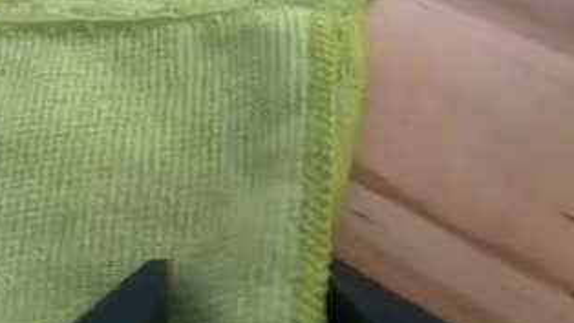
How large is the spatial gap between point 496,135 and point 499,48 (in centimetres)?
1.7

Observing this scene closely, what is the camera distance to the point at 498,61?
113mm

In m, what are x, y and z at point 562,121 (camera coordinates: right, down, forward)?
(0.045, -0.007, 0.109)

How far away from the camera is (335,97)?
4.33 inches

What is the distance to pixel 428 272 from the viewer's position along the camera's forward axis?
99mm

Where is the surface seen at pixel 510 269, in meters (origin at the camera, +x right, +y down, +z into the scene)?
(0.034, 0.017, 0.099)

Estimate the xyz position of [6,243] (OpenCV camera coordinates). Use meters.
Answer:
(-0.054, 0.016, 0.108)

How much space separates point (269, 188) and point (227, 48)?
3.1 centimetres

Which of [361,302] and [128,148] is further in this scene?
[128,148]

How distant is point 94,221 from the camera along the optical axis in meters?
0.109

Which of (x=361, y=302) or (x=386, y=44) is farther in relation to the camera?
(x=386, y=44)

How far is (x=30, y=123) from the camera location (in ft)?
0.378

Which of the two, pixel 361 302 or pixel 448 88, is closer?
pixel 361 302

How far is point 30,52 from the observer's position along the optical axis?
0.120 m

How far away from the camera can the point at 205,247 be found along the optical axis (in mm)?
106

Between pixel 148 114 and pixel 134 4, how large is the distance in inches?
0.96

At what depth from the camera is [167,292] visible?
0.090 metres

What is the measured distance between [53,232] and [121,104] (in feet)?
0.095

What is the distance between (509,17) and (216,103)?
55 millimetres

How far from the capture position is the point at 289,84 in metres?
0.112

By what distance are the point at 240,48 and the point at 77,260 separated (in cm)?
5.2
